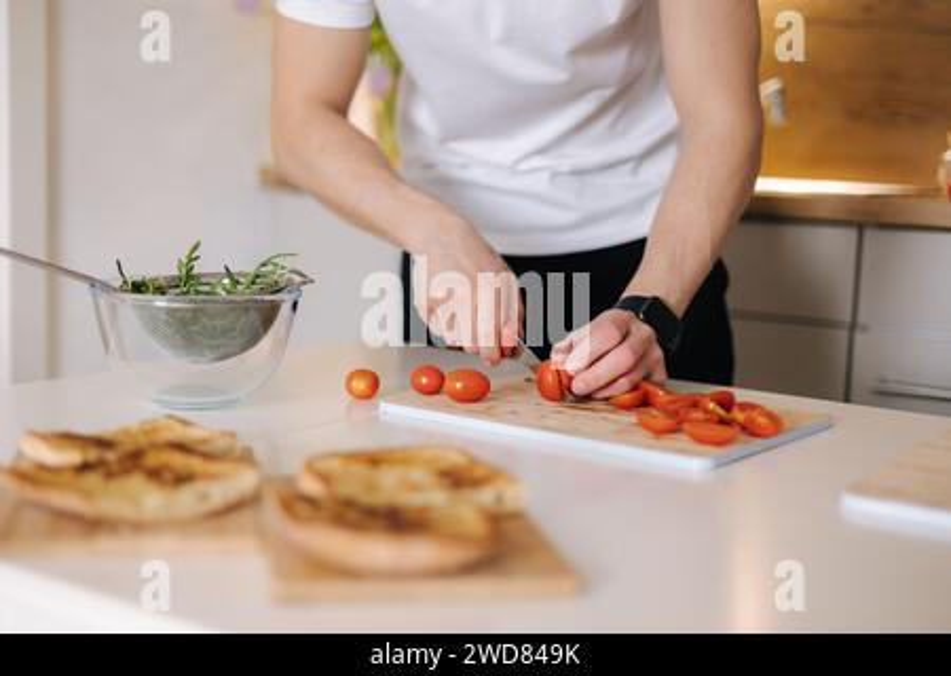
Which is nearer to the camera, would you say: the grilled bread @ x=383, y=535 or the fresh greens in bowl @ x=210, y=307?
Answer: the grilled bread
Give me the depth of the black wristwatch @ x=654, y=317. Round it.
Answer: 203 cm
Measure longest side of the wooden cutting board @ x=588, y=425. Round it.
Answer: 40 cm
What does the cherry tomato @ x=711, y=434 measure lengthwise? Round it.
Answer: 5 cm
